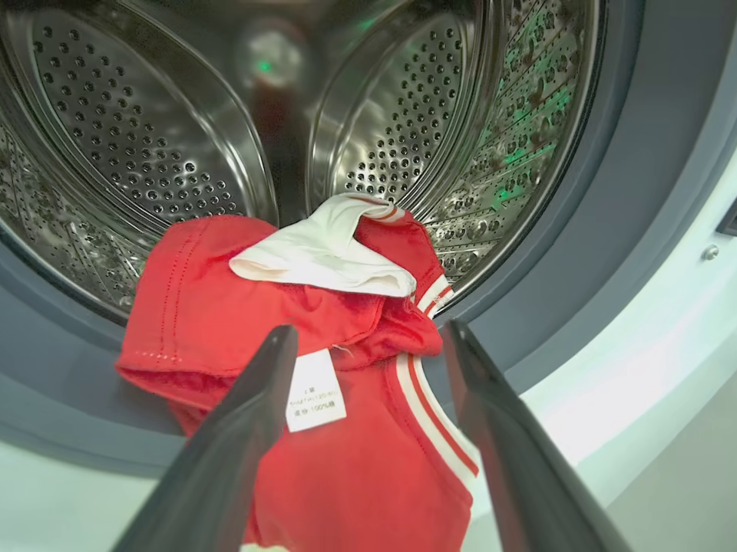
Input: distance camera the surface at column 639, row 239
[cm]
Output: 16.5
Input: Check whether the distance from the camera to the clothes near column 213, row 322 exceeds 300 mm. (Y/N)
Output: N
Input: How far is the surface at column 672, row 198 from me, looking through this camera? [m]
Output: 0.153
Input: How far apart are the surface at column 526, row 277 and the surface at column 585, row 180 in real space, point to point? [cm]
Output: 6.4
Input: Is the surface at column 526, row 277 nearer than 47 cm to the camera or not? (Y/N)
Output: Y
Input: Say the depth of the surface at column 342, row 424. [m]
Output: 0.159
